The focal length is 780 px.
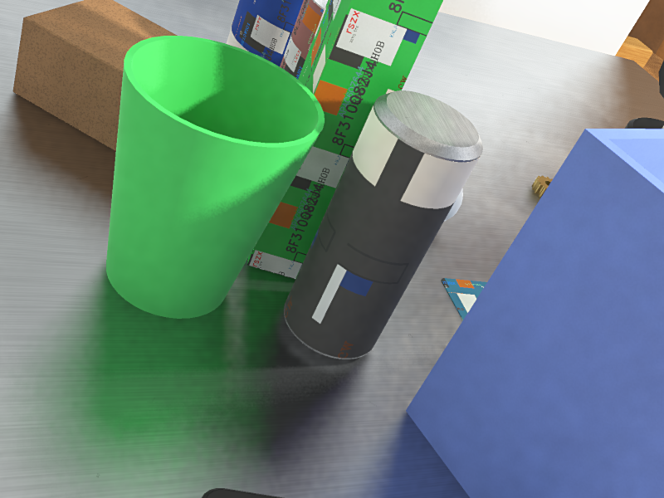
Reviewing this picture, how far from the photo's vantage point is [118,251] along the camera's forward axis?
37.1 cm

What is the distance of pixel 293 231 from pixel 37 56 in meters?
0.19

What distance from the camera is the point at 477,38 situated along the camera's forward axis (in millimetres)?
925

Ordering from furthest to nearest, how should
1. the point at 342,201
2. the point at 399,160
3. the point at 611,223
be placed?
1. the point at 342,201
2. the point at 399,160
3. the point at 611,223

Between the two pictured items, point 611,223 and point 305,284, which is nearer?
point 611,223

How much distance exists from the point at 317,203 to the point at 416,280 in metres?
0.10

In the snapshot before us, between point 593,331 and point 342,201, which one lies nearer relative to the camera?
point 593,331

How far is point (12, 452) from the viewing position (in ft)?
0.98

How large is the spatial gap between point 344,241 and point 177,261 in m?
0.08

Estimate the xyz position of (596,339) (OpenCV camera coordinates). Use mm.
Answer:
(103, 35, 304)

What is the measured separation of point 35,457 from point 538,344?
20.6 cm

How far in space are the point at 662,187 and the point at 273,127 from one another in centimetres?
18.6

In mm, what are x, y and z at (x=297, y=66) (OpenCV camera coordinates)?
(-21, -112, 479)

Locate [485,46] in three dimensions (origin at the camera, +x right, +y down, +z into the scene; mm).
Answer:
(178, -235, 910)

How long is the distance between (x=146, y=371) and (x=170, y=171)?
94 mm

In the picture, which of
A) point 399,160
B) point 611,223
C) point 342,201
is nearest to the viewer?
point 611,223

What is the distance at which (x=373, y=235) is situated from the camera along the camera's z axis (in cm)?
35.5

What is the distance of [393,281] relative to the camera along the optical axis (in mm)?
373

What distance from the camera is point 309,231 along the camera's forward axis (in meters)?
0.42

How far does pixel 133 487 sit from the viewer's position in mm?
306

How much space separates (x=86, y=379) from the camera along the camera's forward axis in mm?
338

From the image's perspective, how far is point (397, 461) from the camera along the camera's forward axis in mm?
366

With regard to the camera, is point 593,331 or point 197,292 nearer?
point 593,331
